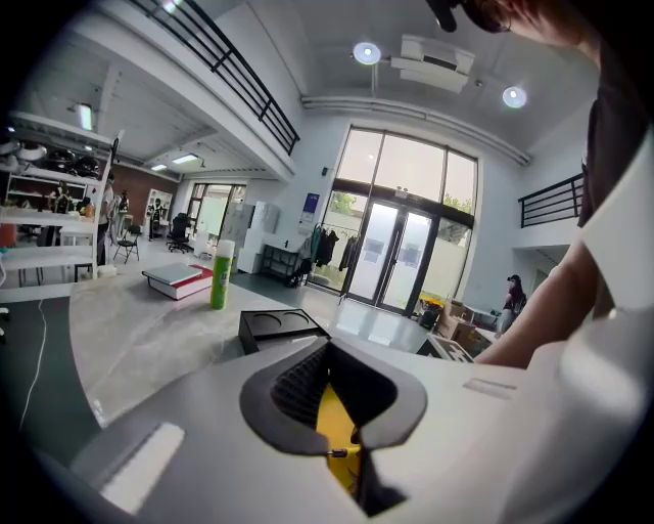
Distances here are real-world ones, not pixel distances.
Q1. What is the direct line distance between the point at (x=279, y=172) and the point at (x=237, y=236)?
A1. Approximately 1.74 m

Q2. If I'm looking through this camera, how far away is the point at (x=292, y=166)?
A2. Approximately 3.25 m

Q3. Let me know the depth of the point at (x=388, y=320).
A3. Approximately 2.81 m

